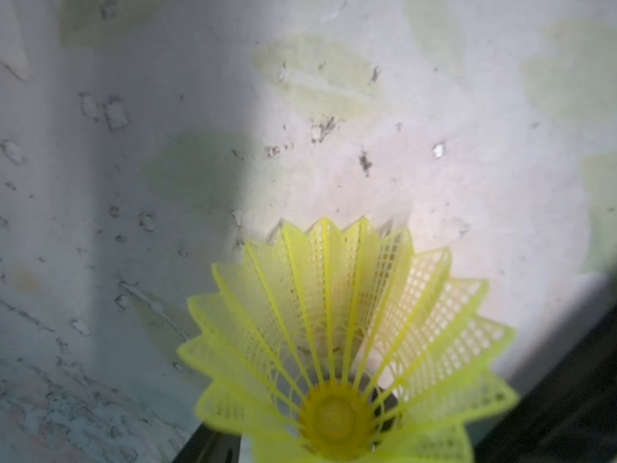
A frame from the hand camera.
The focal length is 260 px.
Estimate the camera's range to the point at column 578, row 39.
6.6 cm
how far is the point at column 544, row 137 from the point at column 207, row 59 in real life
9.4 cm
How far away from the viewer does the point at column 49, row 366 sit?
11.2 cm
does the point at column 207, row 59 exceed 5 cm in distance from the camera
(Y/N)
Y
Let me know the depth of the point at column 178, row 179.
8.5 cm
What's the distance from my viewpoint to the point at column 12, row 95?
8.3 cm
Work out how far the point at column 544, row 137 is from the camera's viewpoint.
7.2 cm
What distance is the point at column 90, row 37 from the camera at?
7.6 cm
